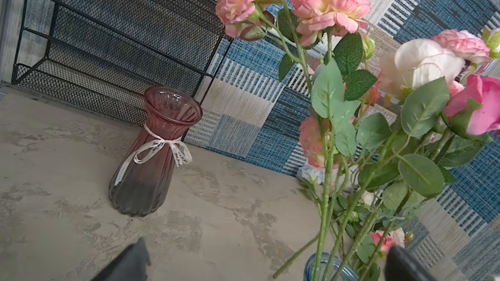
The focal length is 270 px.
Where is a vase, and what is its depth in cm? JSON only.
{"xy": [140, 182], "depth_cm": 47.0}
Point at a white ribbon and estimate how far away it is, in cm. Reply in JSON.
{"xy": [183, 157], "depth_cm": 46.4}
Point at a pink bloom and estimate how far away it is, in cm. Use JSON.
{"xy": [490, 91], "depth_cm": 24.8}
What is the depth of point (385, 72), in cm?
30.8
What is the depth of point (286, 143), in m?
0.88
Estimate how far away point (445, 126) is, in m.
0.29
